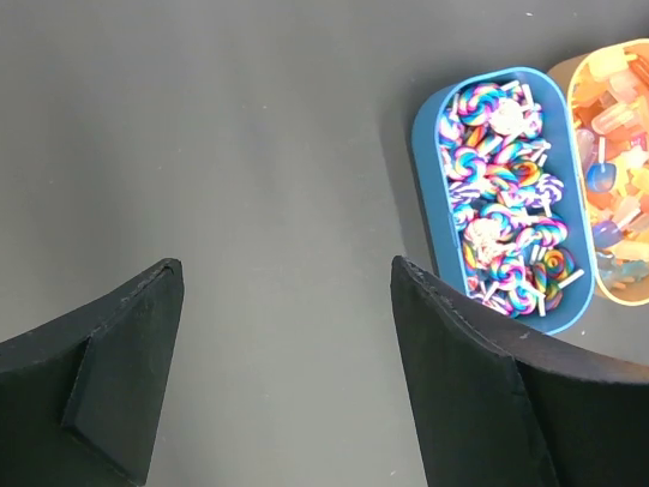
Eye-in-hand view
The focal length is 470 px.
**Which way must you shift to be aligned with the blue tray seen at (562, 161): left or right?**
right

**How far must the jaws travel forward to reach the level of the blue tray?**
roughly 16.3cm

